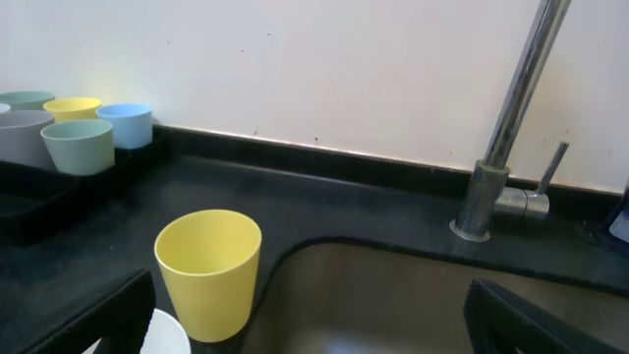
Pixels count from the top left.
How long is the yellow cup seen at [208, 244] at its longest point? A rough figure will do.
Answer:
Estimated 4 in.
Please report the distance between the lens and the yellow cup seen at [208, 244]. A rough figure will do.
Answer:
Its depth is about 11 in.
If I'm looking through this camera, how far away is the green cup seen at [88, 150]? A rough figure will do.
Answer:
Around 15 in.
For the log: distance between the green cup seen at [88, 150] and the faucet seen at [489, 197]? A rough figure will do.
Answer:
It's about 19 in.
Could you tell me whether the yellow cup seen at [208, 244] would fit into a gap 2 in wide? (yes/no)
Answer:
No.
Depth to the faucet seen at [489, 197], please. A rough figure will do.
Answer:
Around 14 in.
